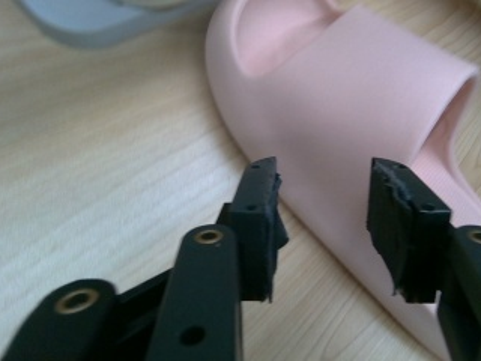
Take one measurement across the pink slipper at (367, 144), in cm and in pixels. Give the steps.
Real size: about 10.5 cm
Opposite edges: (296, 214), (457, 59)
Apparent size = sqrt((457 - 296)^2 + (214 - 59)^2) = 223 px
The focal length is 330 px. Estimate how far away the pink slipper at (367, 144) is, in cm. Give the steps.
Distance from the camera = focal length * real size / apparent size = 330 * 10.5 / 223 = 15.5 cm
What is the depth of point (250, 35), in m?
0.18
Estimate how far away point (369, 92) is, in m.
0.14
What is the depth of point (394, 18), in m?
0.28
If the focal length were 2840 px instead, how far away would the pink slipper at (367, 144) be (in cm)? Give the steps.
Distance from the camera = focal length * real size / apparent size = 2840 * 10.5 / 223 = 133.7 cm
